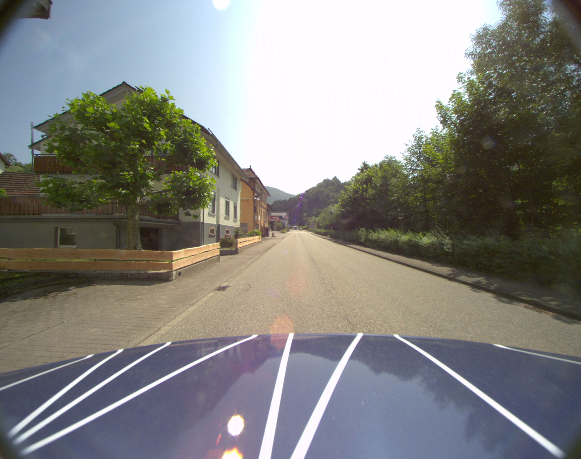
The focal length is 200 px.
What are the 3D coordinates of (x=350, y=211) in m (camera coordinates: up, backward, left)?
(2.69, -26.88, -7.79)

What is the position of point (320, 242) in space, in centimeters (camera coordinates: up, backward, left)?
(-134, -2461, -351)

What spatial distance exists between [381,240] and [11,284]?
16332 mm

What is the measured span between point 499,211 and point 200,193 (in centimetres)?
1303

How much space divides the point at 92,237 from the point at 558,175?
19.3 m

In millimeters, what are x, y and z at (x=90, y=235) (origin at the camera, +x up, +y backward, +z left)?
(-163, -9047, 8914)

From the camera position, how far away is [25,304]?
4.19 metres

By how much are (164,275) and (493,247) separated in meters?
10.8

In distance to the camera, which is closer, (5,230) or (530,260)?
(530,260)

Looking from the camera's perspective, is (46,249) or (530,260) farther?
(46,249)

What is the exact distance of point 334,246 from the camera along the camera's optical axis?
20541 mm

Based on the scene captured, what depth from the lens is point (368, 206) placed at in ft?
76.9

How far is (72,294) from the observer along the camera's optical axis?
4.80 meters

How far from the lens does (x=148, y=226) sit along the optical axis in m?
11.1

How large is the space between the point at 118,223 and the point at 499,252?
14245 mm

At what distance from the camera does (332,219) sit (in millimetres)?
39654

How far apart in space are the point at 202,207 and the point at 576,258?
10.6m

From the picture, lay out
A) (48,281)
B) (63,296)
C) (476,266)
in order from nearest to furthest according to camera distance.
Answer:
(63,296) → (48,281) → (476,266)

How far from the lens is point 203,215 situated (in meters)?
13.2

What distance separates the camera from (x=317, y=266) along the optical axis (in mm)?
9293

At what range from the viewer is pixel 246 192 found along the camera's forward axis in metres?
27.9

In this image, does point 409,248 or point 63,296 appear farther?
point 409,248

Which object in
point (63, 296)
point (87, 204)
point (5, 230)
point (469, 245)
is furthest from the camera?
point (5, 230)
